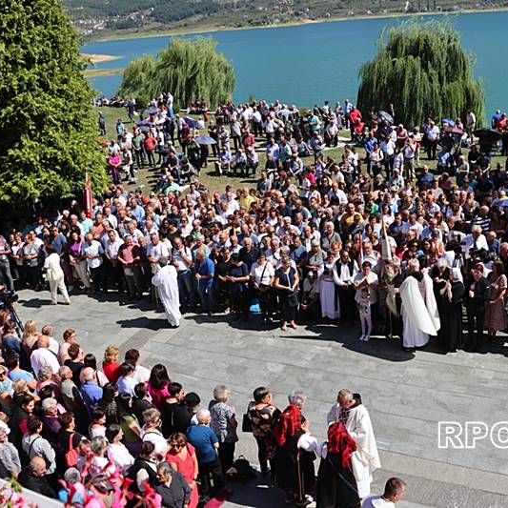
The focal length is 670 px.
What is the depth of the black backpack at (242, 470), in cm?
817.2
